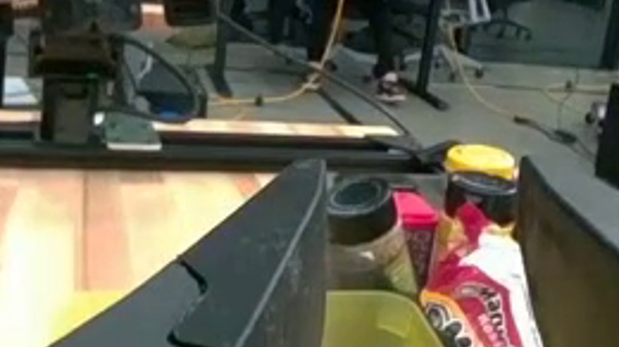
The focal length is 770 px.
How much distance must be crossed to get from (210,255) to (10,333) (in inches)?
17.59

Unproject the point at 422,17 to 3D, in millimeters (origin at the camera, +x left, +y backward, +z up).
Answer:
(-724, -4865, 993)

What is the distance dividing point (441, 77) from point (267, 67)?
4.144ft

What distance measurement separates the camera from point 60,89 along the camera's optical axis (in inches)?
28.94

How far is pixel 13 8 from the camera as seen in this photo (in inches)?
22.65

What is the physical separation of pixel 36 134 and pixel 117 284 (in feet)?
0.908

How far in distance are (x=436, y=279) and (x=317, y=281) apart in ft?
1.013

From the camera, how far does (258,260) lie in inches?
3.02

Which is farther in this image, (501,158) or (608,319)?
(501,158)

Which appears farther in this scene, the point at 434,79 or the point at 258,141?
the point at 434,79

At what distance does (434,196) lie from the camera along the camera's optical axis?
59.8 cm

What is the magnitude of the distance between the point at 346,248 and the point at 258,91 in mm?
3618

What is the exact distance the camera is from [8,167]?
73.1 centimetres

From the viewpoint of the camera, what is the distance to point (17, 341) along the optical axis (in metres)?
0.481

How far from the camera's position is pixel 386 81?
4.712 metres

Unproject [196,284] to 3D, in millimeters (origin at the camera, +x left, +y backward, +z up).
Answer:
(10, -73, -10)

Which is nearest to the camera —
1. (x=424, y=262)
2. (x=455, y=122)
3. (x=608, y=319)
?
(x=608, y=319)

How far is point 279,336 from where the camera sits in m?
0.077

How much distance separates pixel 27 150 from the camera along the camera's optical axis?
735mm

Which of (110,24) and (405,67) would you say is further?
(405,67)

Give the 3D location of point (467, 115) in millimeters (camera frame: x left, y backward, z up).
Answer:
(-906, -4396, 334)

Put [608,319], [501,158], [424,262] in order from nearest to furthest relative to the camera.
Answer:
[608,319] < [424,262] < [501,158]

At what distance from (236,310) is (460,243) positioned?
0.368 m
